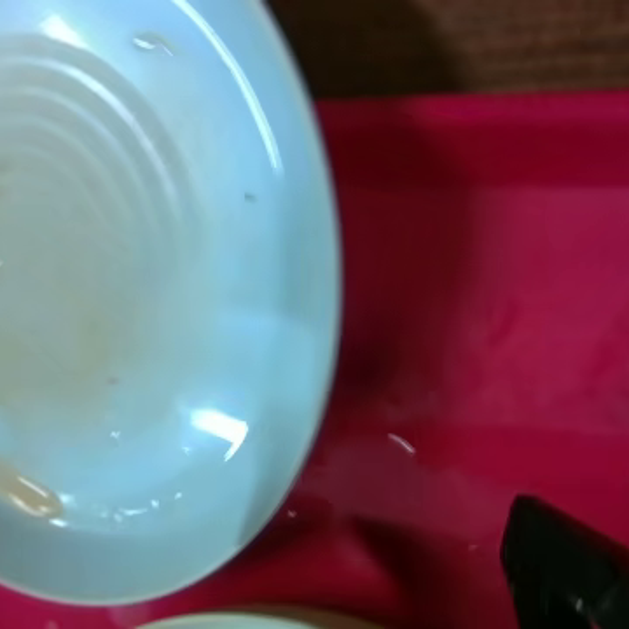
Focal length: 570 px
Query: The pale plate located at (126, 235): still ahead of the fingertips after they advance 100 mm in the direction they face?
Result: no
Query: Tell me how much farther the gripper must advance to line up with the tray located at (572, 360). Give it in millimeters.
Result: 31
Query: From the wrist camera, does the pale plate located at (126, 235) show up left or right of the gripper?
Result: left
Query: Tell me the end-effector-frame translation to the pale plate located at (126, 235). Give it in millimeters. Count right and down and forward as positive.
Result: [-29, -28, 69]
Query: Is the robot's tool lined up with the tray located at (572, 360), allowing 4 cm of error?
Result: no
